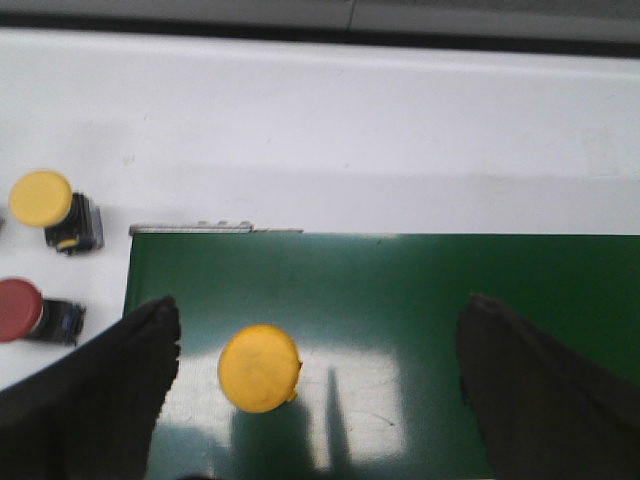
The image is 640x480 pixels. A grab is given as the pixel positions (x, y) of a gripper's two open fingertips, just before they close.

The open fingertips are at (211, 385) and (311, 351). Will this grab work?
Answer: Yes

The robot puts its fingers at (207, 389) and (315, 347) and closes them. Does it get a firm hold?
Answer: Yes

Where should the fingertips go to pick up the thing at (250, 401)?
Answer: [[236, 430], [287, 310]]

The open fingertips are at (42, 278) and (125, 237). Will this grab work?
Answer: No

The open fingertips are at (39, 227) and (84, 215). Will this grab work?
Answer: No

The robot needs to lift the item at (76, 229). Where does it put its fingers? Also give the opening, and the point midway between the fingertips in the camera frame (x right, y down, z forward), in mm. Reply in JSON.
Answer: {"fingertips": [[27, 247], [93, 182]], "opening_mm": 60, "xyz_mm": [-177, -3, 337]}

